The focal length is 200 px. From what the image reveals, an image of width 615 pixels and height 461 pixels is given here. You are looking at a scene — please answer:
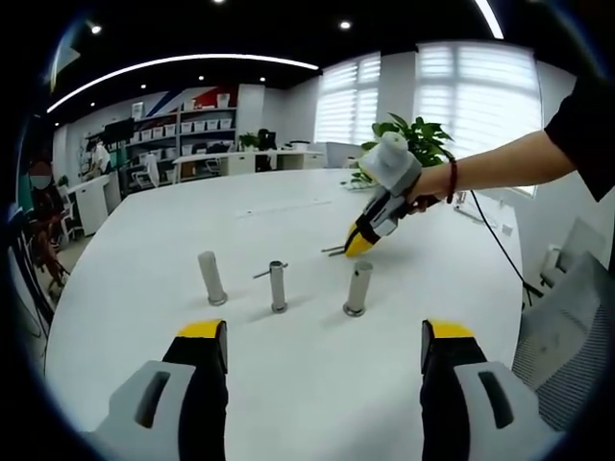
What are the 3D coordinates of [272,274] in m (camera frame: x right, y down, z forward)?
(-0.047, 0.040, 0.196)

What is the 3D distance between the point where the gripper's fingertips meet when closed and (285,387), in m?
0.083

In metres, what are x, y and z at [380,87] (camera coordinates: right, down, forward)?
(0.966, -2.336, 2.542)

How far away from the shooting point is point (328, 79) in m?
3.597

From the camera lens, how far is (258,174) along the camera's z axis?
996mm

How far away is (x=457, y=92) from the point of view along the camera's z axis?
1609 mm

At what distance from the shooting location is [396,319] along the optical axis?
21.6 centimetres

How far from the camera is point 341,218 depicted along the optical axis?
1.638ft

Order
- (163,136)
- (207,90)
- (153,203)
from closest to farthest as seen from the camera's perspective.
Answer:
(153,203) < (163,136) < (207,90)

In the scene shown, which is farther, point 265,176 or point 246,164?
point 246,164

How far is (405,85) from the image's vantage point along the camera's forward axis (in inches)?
85.46

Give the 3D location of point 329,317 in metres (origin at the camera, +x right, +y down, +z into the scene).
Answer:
(0.011, 0.095, 0.218)

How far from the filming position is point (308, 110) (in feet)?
14.354

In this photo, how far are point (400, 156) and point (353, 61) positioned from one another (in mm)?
4275

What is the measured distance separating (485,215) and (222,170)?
344.3 centimetres

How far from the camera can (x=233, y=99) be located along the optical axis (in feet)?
13.841

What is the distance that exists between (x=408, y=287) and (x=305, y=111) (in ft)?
17.426

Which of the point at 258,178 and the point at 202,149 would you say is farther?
the point at 202,149

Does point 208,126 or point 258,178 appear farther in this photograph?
point 208,126

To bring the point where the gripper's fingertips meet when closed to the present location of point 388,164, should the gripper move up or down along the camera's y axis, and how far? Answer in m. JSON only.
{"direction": "up", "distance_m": 0.149}

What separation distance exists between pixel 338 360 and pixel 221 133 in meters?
5.520

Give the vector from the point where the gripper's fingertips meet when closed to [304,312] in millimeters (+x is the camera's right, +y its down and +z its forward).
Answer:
(-21, 32, 106)

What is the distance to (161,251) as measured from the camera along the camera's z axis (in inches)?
11.60

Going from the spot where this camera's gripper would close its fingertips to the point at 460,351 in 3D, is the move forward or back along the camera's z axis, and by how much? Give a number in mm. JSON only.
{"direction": "back", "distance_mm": 51}

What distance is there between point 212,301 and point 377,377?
0.199m

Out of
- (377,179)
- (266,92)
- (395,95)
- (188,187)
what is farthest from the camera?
(266,92)

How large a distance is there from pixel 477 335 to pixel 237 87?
623.0 centimetres
